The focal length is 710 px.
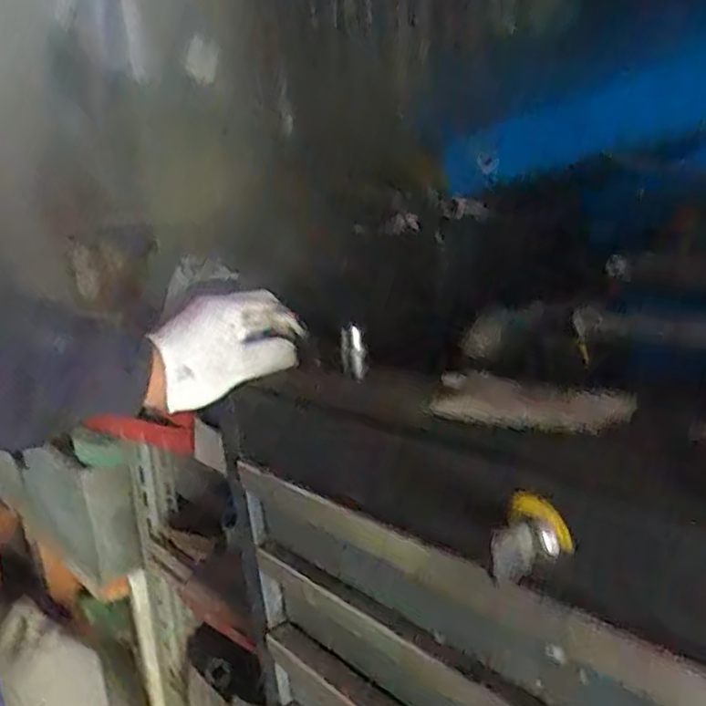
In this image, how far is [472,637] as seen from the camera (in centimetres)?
41.1

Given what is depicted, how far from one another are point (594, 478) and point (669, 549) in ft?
0.138

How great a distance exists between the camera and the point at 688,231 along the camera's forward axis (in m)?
0.461

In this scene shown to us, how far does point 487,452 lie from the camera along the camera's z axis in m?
0.362

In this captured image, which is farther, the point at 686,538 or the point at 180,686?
the point at 180,686

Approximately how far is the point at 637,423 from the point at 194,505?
38.98 inches

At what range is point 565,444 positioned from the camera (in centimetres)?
34.2

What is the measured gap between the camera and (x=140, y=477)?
115.9 centimetres

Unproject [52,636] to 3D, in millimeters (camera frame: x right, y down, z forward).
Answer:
(-617, 582, 1450)

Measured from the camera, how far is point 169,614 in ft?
3.929

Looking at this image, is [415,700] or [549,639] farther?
[415,700]

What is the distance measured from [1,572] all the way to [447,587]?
6.364 feet

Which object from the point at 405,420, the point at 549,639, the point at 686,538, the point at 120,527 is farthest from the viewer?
the point at 120,527

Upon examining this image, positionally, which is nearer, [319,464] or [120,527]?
[319,464]

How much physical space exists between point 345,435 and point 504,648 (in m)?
0.154

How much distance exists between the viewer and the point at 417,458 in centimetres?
39.1

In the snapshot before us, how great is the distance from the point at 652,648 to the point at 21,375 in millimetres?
426

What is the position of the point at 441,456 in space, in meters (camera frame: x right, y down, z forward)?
(0.048, 0.056, 0.379)

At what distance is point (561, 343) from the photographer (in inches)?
19.52

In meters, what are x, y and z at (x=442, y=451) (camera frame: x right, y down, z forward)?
(0.048, 0.053, 0.379)

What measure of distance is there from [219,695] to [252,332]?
0.749m

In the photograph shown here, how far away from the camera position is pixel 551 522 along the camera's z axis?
13.14 inches

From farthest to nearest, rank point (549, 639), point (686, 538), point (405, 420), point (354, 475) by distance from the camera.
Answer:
point (354, 475) → point (405, 420) → point (549, 639) → point (686, 538)
